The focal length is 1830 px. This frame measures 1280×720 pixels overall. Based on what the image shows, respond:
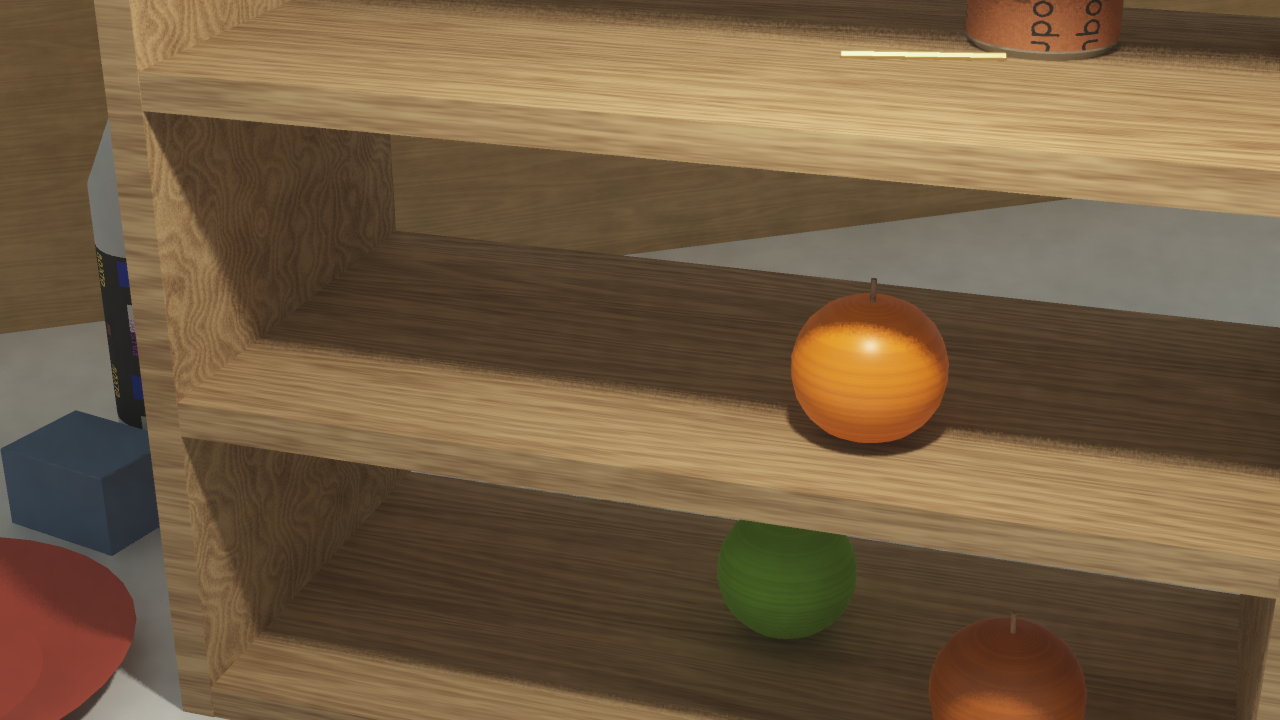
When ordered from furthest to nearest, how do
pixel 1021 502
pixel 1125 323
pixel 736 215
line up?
pixel 736 215, pixel 1125 323, pixel 1021 502

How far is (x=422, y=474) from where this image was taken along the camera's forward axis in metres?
1.092

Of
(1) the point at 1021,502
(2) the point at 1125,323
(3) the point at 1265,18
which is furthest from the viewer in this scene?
(2) the point at 1125,323

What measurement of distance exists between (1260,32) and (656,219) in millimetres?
703

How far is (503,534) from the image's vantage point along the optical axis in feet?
3.367

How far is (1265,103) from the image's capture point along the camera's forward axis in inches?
28.24

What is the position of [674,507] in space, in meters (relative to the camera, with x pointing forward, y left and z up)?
(0.769, -0.014, -0.062)

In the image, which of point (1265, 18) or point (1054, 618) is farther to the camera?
point (1054, 618)

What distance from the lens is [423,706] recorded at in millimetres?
875

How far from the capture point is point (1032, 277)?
1.426 metres

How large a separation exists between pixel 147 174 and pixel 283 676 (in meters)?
0.263

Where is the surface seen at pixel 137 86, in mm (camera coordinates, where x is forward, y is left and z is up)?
(767, 210, 114)

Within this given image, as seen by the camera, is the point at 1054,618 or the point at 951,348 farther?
the point at 1054,618

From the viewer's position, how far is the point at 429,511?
105.1 centimetres

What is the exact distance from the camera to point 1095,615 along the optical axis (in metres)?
0.947

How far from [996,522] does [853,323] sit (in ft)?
0.332

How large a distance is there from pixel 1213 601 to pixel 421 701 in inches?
16.30

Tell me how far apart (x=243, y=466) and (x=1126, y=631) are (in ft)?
1.479

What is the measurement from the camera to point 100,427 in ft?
3.534

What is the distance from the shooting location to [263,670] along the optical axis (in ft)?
2.964

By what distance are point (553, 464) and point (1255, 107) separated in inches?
12.50

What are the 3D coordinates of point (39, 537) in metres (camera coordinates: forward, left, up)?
(1.059, 0.346, -0.102)
